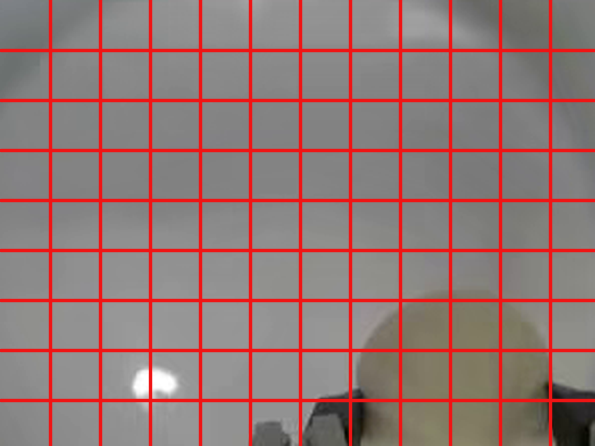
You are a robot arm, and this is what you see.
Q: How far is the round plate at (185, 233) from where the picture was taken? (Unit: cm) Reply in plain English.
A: The round plate at (185, 233) sits about 34 cm away.
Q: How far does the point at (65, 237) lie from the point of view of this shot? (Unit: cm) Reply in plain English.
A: I'd say 33 cm.
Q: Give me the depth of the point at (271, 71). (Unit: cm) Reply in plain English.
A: About 33 cm.
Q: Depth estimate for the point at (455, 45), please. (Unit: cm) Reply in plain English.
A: 33 cm or so.
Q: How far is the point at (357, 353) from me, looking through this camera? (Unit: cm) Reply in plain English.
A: The point at (357, 353) sits about 35 cm away.
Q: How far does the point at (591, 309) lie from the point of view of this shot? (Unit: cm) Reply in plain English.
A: The depth is 33 cm.
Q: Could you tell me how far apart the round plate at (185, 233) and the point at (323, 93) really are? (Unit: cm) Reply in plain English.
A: Looks like 10 cm.
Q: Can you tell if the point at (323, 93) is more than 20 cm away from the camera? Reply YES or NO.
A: YES
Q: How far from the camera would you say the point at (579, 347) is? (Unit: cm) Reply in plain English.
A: I'd say 33 cm.
